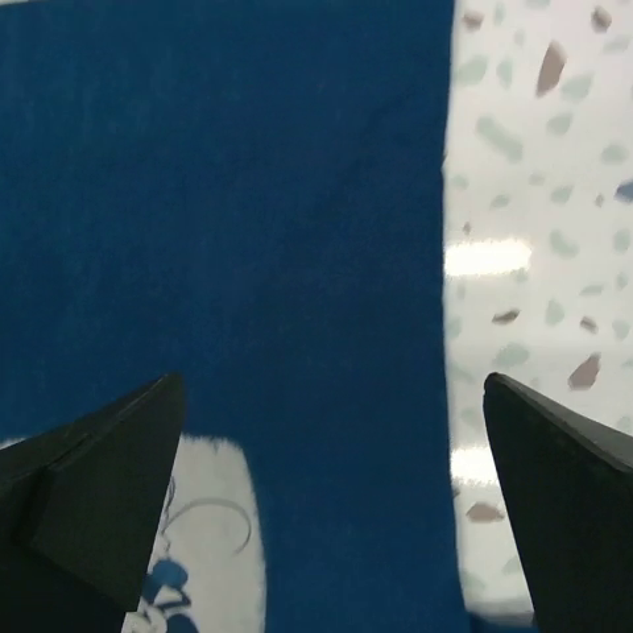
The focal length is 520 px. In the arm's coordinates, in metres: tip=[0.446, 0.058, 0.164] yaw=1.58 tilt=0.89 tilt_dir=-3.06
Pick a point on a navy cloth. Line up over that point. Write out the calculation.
Navy cloth: pixel (156, 187)
Going straight down, the gripper lands at: (360, 359)
Offset right in the image ≈ -0.119 m
Offset up in the image ≈ 0.099 m
Image right, in the arm's axes = (cos(yaw), sin(yaw)) = (cos(1.58), sin(1.58)) = (-0.009, 1.000)
Image up, in the arm's axes = (-sin(yaw), cos(yaw)) = (-1.000, -0.009)
Move = offset right × image right + offset up × image up = -0.119 × (-0.009, 1.000) + 0.099 × (-1.000, -0.009) = (-0.098, -0.120) m
Goal = tip + move = (0.446, 0.058) + (-0.098, -0.120) = (0.348, -0.062) m
Length of the move = √((-0.098)² + (-0.120)²) = 0.155 m
Lined up to begin with (within 0.02 m)? 0.155 ≥ 0.02, so no
